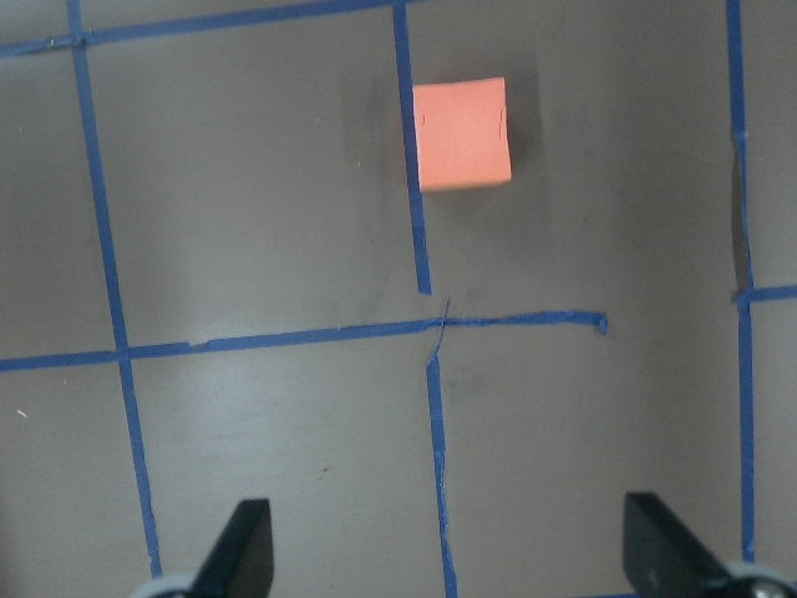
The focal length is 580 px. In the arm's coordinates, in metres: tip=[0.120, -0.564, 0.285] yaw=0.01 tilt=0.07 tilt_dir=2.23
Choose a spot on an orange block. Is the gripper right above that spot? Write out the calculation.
Orange block: at (461, 117)
Spot straight below the gripper: (435, 355)
Gap right in the picture ≈ 0.020 m
Gap up in the picture ≈ 0.166 m
Picture right, in the arm's axes = (cos(yaw), sin(yaw)) = (cos(0.01), sin(0.01)) = (1.000, 0.010)
Picture up, in the arm's axes = (-sin(yaw), cos(yaw)) = (-0.010, 1.000)
Move = gap right * picture right + gap up * picture up = 0.020 * (1.000, 0.010) + 0.166 * (-0.010, 1.000) = (0.018, 0.166) m
New position = tip + move = (0.120, -0.564) + (0.018, 0.166) = (0.138, -0.398) m
Length of the move = sqrt(0.018^2 + 0.166^2) = 0.167 m
Lined up (within 0.02 m)? 0.167 >= 0.02, so no
